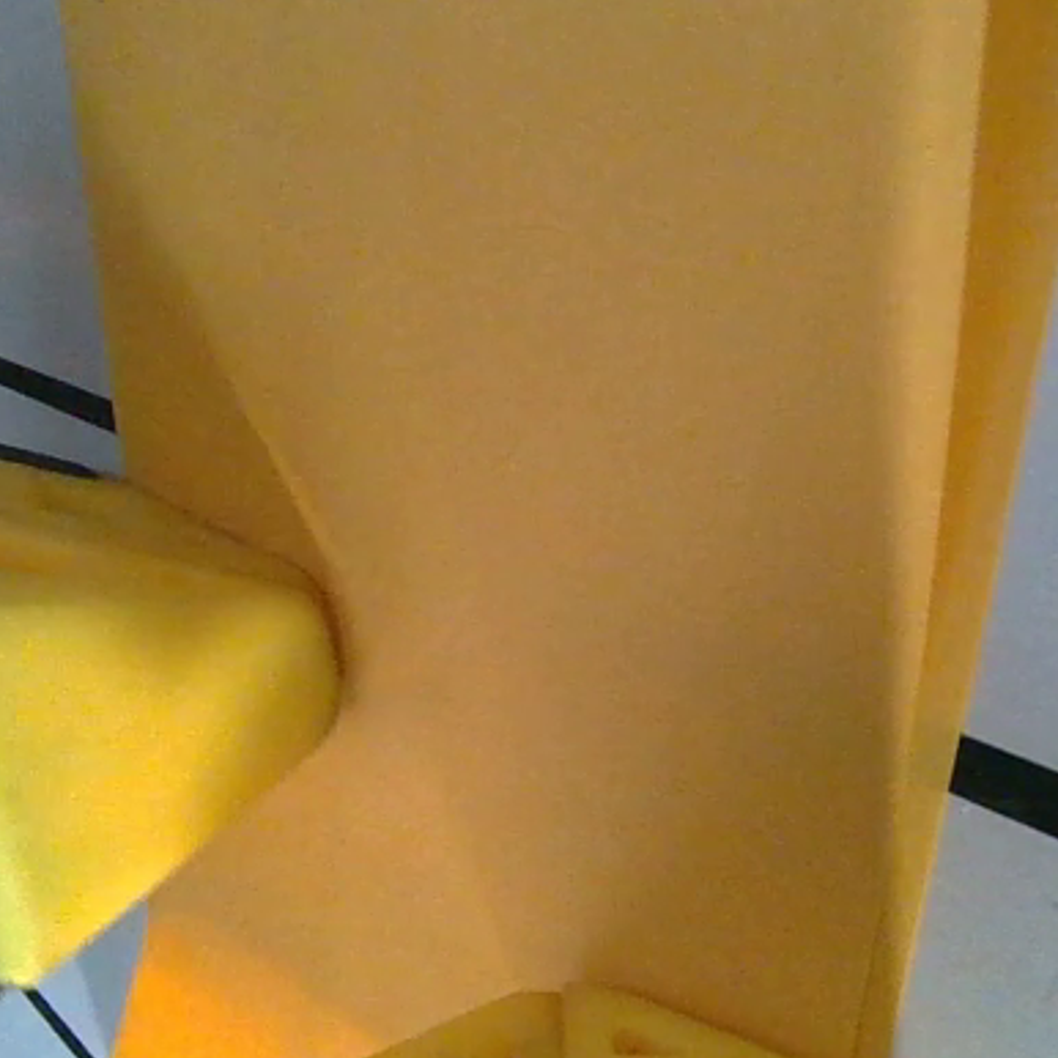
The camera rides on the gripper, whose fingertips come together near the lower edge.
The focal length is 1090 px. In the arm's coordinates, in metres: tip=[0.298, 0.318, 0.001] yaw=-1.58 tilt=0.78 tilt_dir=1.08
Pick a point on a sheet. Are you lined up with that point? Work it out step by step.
Sheet: pixel (598, 448)
Going straight down, the gripper lands at: (565, 1049)
Offset right in the picture ~ 0.008 m
Offset up in the picture ~ 0.050 m
Picture right, in the arm's axes = (cos(yaw), sin(yaw)) = (cos(-1.58), sin(-1.58)) = (-0.009, -1.000)
Picture up, in the arm's axes = (-sin(yaw), cos(yaw)) = (1.000, -0.009)
Move = offset right * picture right + offset up * picture up = 0.008 * (-0.009, -1.000) + 0.050 * (1.000, -0.009) = (0.050, -0.008) m
New position = tip + move = (0.298, 0.318) + (0.050, -0.008) = (0.348, 0.310) m
Length of the move = sqrt(0.050**2 + (-0.008)**2) = 0.051 m
Lined up (within 0.02 m)? 0.051 >= 0.02, so no
